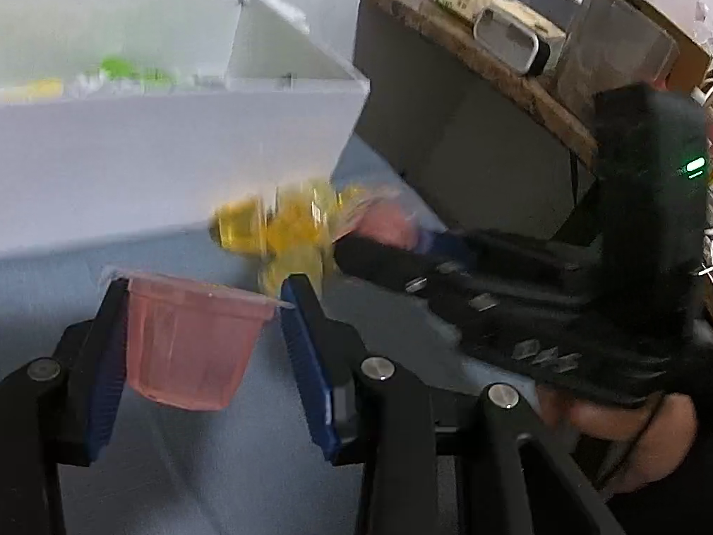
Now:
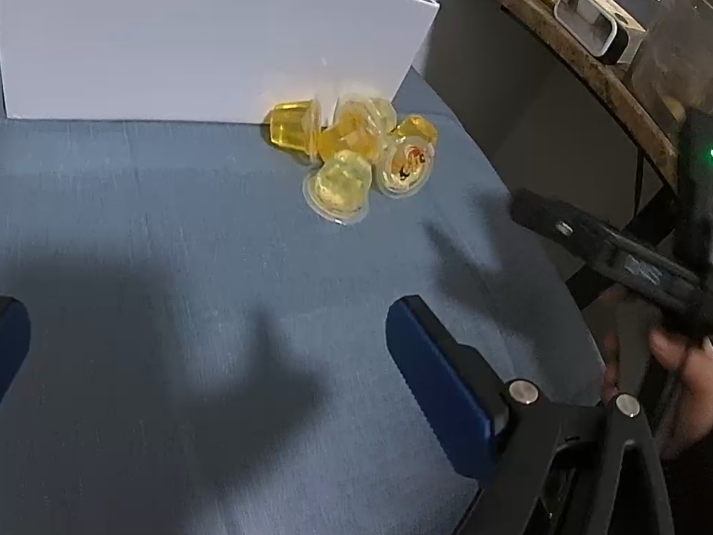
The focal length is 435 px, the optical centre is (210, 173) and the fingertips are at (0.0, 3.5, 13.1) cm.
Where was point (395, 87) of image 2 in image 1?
[333, 165]
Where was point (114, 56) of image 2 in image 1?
[61, 194]
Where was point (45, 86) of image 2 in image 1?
out of view
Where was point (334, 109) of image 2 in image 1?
[275, 199]
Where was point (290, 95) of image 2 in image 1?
[232, 194]
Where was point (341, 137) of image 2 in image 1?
[287, 227]
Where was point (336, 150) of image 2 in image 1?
[284, 240]
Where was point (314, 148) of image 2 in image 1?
[264, 242]
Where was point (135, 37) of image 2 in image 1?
[80, 175]
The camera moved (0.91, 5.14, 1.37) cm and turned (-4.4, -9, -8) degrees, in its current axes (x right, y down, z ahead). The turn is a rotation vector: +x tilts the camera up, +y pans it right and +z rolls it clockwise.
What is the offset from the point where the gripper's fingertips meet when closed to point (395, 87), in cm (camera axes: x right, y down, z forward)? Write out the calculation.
In image 1: (333, 165)
Lens distortion: too large to triangulate
Estimated depth ~ 30.7 cm
Right of the camera ~ 14.1 cm
Down from the camera ~ -6.6 cm
From the fingertips = (right, down, depth) - fingertips = (14.1, -6.6, 30.7) - (0.0, 3.5, 13.1) = (14.1, -10.1, 17.6) cm
Between the fingers? no
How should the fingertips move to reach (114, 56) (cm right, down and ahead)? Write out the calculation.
In image 1: (61, 194)
Lens distortion: small
With the camera's turn undone = (61, 194) rotated by (4.4, 9, 8) degrees = (135, 145)
Disparity in y = 145 - 56 = 89 px
Pixels from centre = 145 - 173 = -28 px
Depth = (focal length * move down - pixels from centre * move ahead) / disparity = (435 * 5.14 - (-28) * 1.37) / 89 = (2235.9 - (-38.36)) / 89 = 2274.26 / 89 = 25.6 cm
Right of the camera ~ -6.0 cm
Down from the camera ~ -7.2 cm
From the fingertips = (right, down, depth) - fingertips = (-6.0, -7.2, 25.6) - (0.0, 3.5, 13.1) = (-6.0, -10.7, 12.5) cm
Between the fingers? no
